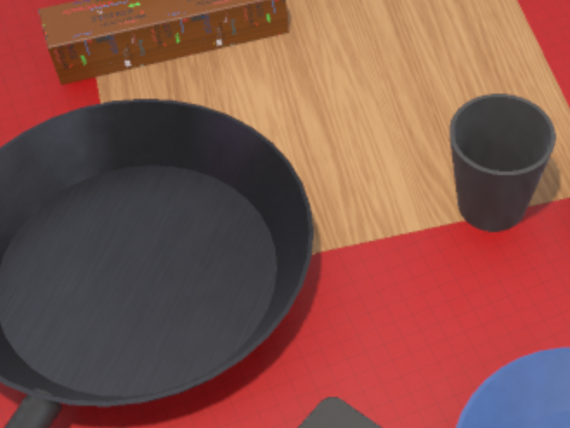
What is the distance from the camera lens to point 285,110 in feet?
2.668

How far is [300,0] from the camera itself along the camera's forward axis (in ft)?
2.900

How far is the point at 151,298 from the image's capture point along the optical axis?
28.15 inches

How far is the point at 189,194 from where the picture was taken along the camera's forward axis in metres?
0.765

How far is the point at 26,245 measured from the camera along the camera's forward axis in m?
0.748

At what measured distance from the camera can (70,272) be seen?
2.402ft

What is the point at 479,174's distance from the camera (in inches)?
26.51

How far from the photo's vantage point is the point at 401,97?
0.814m
